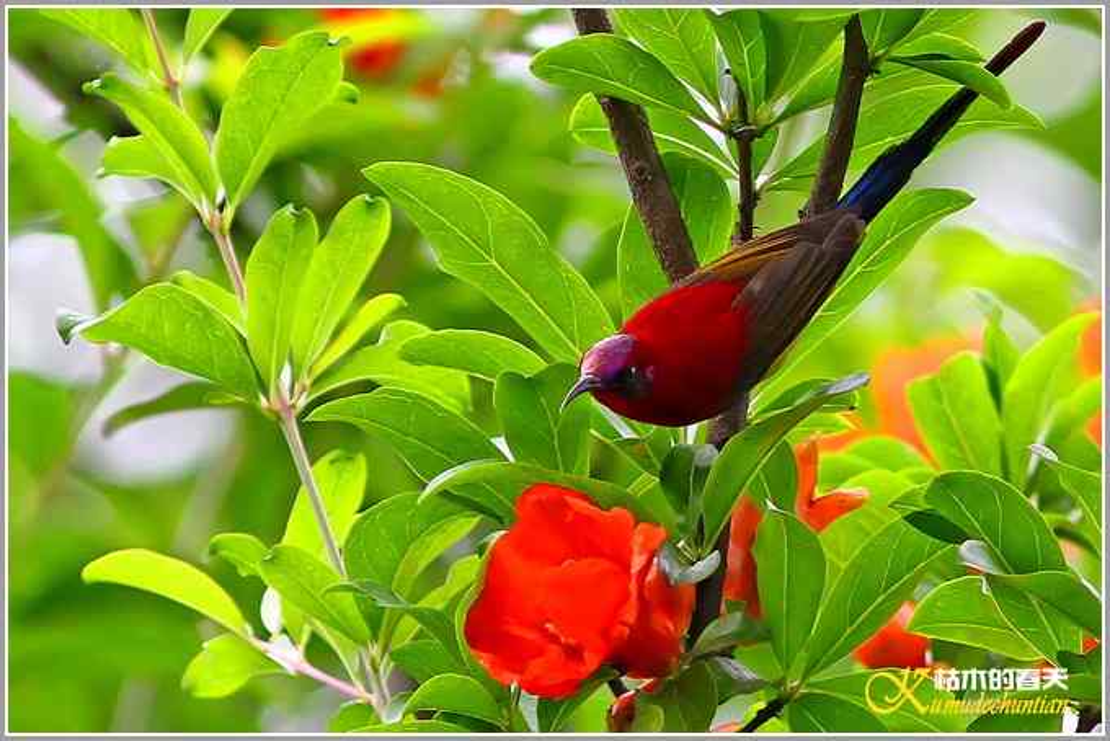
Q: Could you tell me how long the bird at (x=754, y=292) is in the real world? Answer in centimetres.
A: 13.6 cm
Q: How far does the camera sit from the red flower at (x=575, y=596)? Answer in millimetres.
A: 505 mm
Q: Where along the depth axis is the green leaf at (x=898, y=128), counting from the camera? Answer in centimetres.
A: 55.3 cm
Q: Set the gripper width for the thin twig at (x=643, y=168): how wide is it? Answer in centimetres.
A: 0.8 cm
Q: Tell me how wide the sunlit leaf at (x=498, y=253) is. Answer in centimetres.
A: 2.0 cm
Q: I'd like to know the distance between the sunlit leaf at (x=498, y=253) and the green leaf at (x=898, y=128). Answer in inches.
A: 3.9 in
